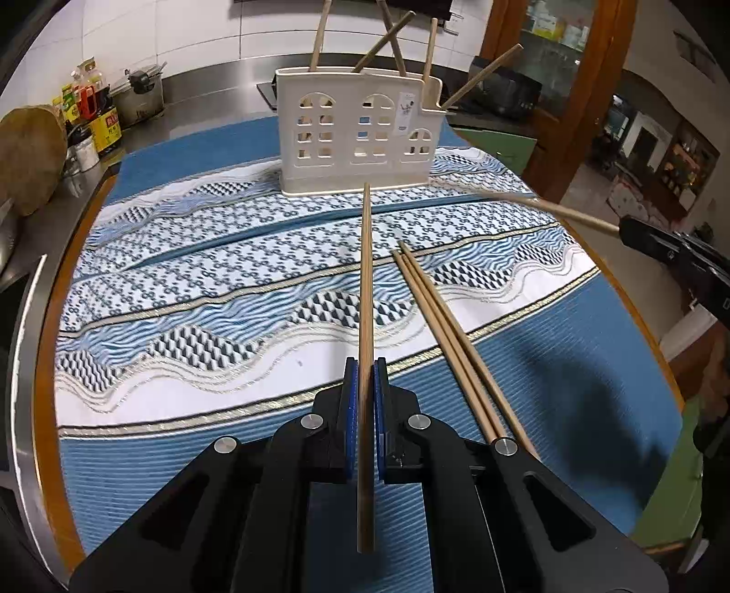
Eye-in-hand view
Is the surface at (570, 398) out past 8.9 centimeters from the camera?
Yep
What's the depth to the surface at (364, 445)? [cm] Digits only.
9.5
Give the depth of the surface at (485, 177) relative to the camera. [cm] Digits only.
39.2
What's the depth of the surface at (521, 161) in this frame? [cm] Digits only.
102.7
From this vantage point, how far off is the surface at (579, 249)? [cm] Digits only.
33.4
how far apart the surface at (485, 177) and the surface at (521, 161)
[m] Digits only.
0.912
